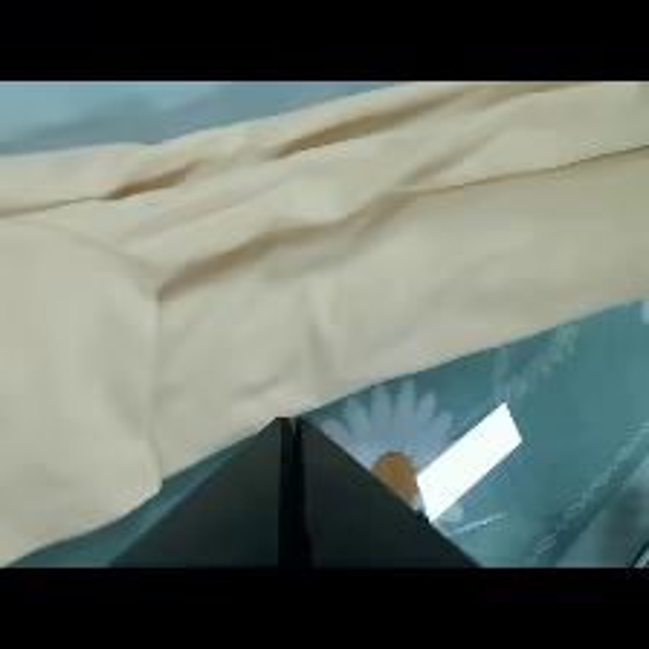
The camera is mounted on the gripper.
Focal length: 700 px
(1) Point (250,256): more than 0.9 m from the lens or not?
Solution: nope
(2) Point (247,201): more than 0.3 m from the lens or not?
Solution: yep
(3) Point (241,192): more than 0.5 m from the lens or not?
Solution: nope
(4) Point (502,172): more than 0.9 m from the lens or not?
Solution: nope
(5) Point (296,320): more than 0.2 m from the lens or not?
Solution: yep
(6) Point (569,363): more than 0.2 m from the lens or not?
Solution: yep
